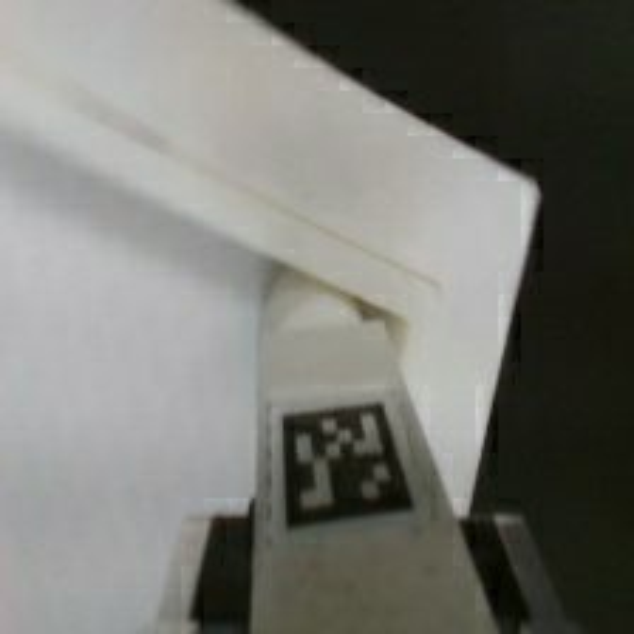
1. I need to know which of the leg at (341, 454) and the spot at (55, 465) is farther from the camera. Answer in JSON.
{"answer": "spot at (55, 465)"}
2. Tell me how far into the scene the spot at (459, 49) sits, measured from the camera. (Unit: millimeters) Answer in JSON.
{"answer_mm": 132}
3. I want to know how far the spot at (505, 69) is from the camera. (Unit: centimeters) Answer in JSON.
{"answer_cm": 13}
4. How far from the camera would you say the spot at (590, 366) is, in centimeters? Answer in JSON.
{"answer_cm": 15}
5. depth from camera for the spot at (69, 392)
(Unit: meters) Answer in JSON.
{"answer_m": 0.14}
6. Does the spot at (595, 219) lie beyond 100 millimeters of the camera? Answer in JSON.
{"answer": true}
